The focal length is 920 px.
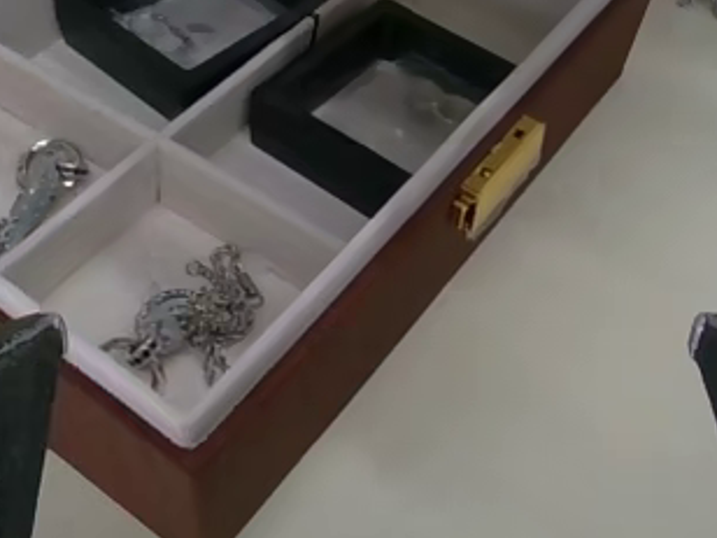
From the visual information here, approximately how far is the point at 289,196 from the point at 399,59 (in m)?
0.071

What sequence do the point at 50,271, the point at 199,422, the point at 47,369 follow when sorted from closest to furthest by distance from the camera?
the point at 47,369 → the point at 199,422 → the point at 50,271

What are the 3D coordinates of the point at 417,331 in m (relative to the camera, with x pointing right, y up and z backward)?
(0.016, -0.017, -0.260)

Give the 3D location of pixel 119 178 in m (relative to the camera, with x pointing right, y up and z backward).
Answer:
(-0.064, 0.025, -0.245)

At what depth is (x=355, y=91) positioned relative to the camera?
304 millimetres

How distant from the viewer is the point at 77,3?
0.299 meters

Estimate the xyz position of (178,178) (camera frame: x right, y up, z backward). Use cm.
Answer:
(-5.0, 2.6, -25.5)

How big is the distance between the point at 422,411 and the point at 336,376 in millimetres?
39

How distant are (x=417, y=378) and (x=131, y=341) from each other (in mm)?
76

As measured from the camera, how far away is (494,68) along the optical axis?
296 millimetres

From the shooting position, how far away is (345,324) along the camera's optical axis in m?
0.200

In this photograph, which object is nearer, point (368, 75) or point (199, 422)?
point (199, 422)

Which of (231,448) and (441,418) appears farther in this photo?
(441,418)

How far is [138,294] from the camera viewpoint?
9.80 inches

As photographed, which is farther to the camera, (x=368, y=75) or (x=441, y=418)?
(x=368, y=75)

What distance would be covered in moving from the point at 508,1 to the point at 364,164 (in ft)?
0.346

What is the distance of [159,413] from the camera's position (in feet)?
0.558

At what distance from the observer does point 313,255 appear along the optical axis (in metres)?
0.245

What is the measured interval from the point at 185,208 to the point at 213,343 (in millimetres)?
44

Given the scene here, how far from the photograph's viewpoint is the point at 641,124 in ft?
1.052

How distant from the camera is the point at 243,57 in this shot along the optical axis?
0.955ft

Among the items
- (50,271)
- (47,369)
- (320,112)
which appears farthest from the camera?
(320,112)
